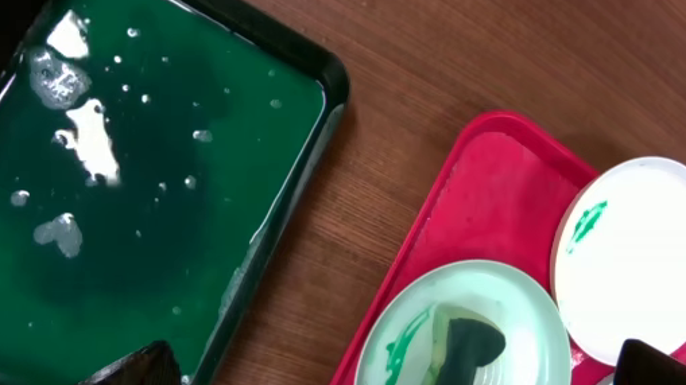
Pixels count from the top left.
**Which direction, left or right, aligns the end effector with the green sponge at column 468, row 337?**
Right!

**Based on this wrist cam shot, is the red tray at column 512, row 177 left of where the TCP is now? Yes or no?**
No.

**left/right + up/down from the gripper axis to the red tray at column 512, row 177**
Aligning the claw with the red tray at column 512, row 177 in gripper coordinates takes 0.094 m to the right and 0.063 m down.

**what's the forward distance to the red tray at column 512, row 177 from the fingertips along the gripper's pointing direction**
0.267 m ahead.

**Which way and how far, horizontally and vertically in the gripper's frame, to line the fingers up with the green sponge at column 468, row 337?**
Move 0.051 m to the right and 0.153 m down.

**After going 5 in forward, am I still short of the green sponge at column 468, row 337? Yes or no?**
Yes.

